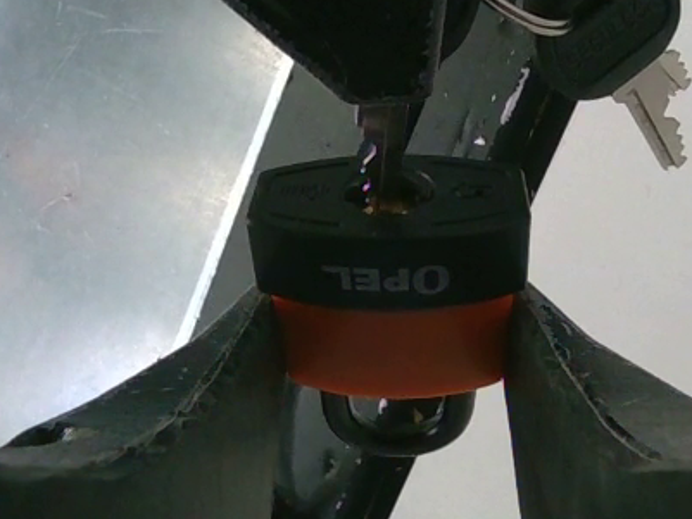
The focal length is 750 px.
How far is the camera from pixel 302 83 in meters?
0.351

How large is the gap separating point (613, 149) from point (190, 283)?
0.736ft

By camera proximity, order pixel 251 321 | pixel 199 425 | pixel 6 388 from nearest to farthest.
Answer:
pixel 199 425, pixel 251 321, pixel 6 388

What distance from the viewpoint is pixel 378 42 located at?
9.1 cm

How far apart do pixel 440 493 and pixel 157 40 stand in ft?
0.955

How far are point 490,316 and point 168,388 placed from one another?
5.6 cm

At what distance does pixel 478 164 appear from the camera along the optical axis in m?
0.126

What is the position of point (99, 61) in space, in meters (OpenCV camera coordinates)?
(-0.151, -0.122, 0.459)

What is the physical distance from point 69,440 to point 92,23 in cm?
44.3

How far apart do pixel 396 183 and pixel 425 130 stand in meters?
0.198

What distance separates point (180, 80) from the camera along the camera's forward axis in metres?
0.409

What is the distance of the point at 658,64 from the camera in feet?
0.348

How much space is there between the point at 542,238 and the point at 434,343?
0.164 meters

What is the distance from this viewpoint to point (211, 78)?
0.395 metres

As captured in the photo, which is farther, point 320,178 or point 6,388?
point 6,388

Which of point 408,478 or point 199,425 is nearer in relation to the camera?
point 199,425

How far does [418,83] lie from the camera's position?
3.79 inches

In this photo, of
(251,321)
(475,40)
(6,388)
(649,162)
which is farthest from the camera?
(6,388)

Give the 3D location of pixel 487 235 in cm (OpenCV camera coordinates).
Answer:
(2.2, -0.4, 11.4)

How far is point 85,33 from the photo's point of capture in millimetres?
472

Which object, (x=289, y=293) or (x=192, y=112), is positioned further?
(x=192, y=112)

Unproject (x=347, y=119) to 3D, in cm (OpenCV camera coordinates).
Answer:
(0.1, -6.3, 33.3)

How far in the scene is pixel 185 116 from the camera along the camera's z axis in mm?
404
